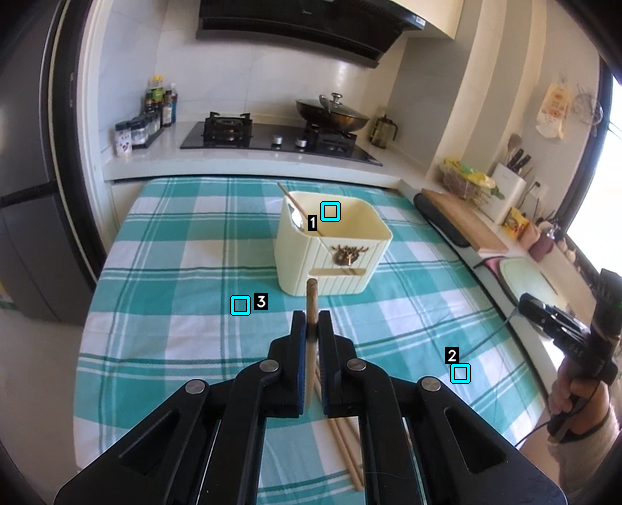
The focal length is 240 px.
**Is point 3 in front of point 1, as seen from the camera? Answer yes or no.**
yes

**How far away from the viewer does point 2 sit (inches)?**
~12.9 in

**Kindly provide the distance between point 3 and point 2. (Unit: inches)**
~15.6 in

